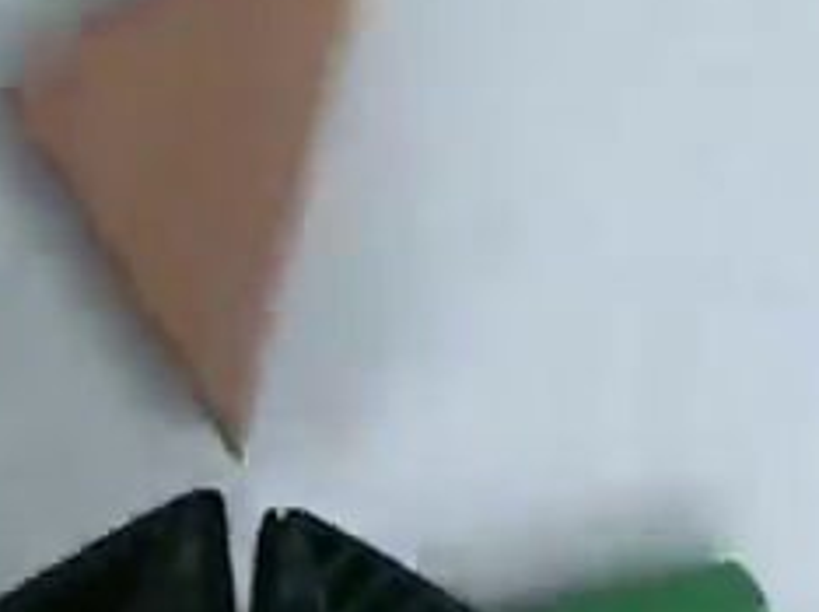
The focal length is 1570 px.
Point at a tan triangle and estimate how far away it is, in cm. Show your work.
Position in the image: (222, 120)
Edges: (21, 72), (313, 145)
Apparent span = √((313 - 21)² + (145 - 72)²) = 301 px
Actual span ≈ 2.4 cm
Depth = focal length × actual span / apparent span = 1570 × 2.4 / 301 = 12.5 cm
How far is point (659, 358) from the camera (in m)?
0.13
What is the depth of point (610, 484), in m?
0.14
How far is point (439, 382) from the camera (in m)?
0.13
